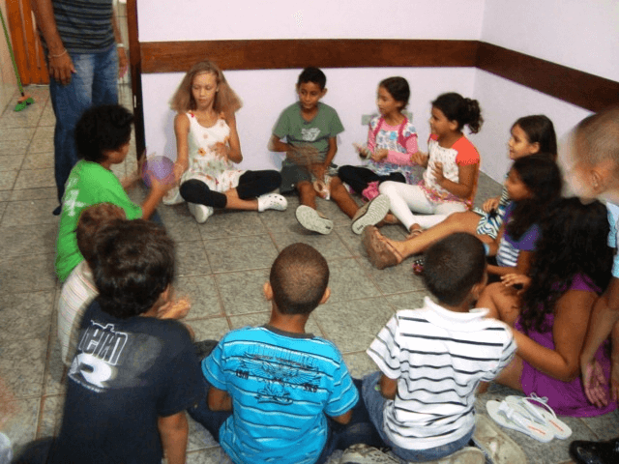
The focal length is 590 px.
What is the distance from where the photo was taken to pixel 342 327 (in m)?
2.34

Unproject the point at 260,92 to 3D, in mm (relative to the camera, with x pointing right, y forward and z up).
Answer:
(-300, 3633, 859)

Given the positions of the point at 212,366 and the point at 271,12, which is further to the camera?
the point at 271,12

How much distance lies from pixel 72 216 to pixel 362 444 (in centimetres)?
130

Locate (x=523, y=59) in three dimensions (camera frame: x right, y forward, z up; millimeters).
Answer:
(1285, 3545, 1035)

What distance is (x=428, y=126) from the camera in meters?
4.09

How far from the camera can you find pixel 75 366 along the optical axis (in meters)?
1.19

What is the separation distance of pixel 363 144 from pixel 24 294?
2318 mm

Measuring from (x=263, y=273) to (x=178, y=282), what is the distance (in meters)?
0.39

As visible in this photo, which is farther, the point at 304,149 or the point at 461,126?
the point at 304,149

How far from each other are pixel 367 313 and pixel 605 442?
3.23 feet

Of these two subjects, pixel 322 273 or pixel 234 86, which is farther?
pixel 234 86

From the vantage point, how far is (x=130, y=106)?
17.9 feet

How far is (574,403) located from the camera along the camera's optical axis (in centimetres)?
194

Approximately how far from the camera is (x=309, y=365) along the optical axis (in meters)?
1.34

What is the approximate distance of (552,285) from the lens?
6.18 feet

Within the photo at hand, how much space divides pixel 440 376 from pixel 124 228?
0.83m

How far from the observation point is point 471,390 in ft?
4.94

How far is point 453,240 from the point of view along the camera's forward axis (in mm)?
1470

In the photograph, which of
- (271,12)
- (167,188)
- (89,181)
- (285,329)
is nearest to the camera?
(285,329)

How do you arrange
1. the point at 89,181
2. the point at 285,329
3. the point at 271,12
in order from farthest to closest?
the point at 271,12 > the point at 89,181 > the point at 285,329

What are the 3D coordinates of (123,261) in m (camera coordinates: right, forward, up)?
(-0.38, 1.21, -0.06)

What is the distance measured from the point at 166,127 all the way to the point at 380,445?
2458 millimetres
